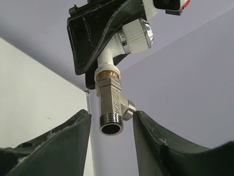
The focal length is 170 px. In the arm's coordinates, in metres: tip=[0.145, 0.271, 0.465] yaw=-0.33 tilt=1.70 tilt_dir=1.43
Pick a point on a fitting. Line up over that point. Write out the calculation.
Fitting: at (112, 107)
Where the gripper would land: (111, 113)
Error right in the image ~ -0.005 m
Error up in the image ~ 0.002 m
Image right, in the arm's axes = (cos(yaw), sin(yaw)) = (cos(-0.33), sin(-0.33)) = (0.946, -0.324)
Image up, in the arm's axes = (-sin(yaw), cos(yaw)) = (0.324, 0.946)
Move = error right * image right + error up * image up = -0.005 * (0.946, -0.324) + 0.002 * (0.324, 0.946) = (-0.004, 0.004) m
Goal = tip + move = (0.145, 0.271) + (-0.004, 0.004) = (0.141, 0.275) m
Distance to move = sqrt((-0.004)**2 + 0.004**2) = 0.006 m
Lined up before the move (within 0.02 m)? 0.006 < 0.02, so yes
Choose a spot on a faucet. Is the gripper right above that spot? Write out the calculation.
Faucet: at (109, 56)
Where the gripper would land: (111, 113)
Error right in the image ~ -0.014 m
Error up in the image ~ 0.080 m
Image right, in the arm's axes = (cos(yaw), sin(yaw)) = (cos(-0.33), sin(-0.33)) = (0.946, -0.324)
Image up, in the arm's axes = (-sin(yaw), cos(yaw)) = (0.324, 0.946)
Move = error right * image right + error up * image up = -0.014 * (0.946, -0.324) + 0.080 * (0.324, 0.946) = (0.013, 0.080) m
Goal = tip + move = (0.145, 0.271) + (0.013, 0.080) = (0.158, 0.351) m
Distance to move = sqrt(0.013**2 + 0.080**2) = 0.081 m
Lined up (within 0.02 m)? 0.081 >= 0.02, so no
